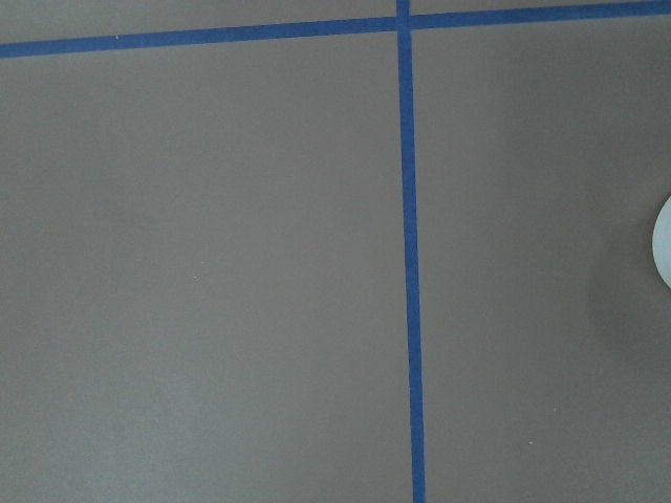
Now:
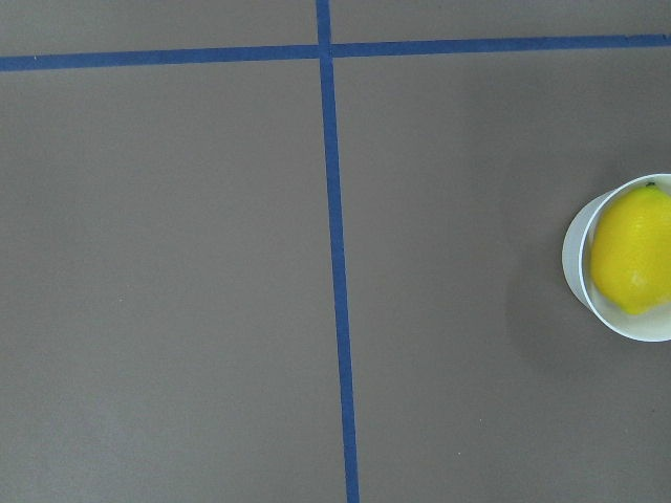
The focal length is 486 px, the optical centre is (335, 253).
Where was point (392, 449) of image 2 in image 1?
[462, 433]
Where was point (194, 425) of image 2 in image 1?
[265, 401]
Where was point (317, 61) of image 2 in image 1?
[394, 34]
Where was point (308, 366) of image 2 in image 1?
[379, 347]
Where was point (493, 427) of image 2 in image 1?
[569, 416]
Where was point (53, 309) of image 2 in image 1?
[134, 284]
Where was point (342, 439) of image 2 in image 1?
[411, 421]
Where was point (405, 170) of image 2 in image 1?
[484, 147]
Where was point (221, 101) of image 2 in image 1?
[296, 77]
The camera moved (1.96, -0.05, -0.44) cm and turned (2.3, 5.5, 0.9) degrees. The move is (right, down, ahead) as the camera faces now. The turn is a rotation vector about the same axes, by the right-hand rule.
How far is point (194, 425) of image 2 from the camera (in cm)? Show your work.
In image 1: (265, 401)
Lens distortion: small
Corrected for the turn = (265, 401) rotated by (-2.3, -5.5, -0.9) degrees = (218, 427)
Disparity in x = 218 − 194 = 24 px
Pixels from centre = 218 − 335 = -117 px
Depth = (focal length × move right − pixels from centre × move ahead) / disparity = (486 × 1.96 − (-117) × (-0.44)) / 24 = (952.56 − 51.48) / 24 = 901.08 / 24 = 37.5 cm
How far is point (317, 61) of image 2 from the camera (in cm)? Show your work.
In image 1: (394, 34)
Lens distortion: small
Corrected for the turn = (394, 34) rotated by (-2.3, -5.5, -0.9) degrees = (343, 58)
Disparity in x = 343 − 317 = 26 px
Pixels from centre = 343 − 335 = 8 px
Depth = (focal length × move right − pixels from centre × move ahead) / disparity = (486 × 1.96 − 8 × (-0.44)) / 26 = (952.56 − (-3.52)) / 26 = 956.08 / 26 = 36.8 cm
